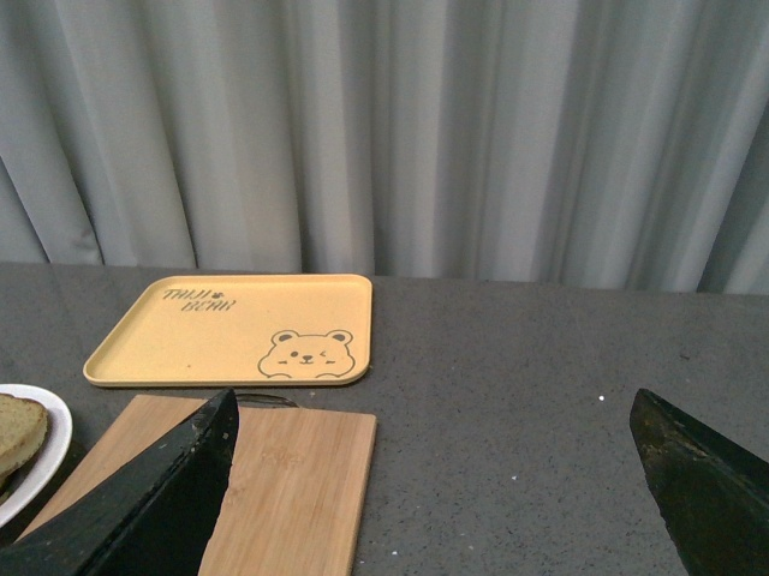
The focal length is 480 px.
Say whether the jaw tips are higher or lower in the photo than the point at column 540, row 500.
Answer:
Higher
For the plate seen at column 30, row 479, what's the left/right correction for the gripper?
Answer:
Left 0.295 m
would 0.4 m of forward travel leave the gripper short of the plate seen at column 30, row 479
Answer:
Nope
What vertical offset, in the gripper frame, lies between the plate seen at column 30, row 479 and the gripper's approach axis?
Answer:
Down 0.252 m
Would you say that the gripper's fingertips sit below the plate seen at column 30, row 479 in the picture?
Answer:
Nope
